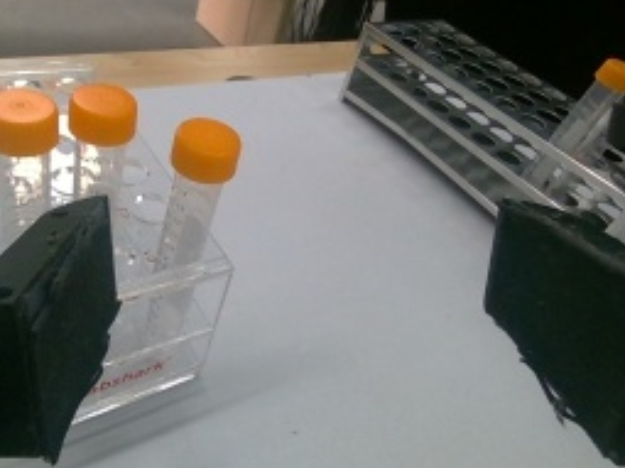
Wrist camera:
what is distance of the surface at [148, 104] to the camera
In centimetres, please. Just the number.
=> 38.5
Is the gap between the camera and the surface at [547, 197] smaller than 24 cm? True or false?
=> false
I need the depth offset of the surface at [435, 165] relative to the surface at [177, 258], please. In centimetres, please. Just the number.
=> 26.2
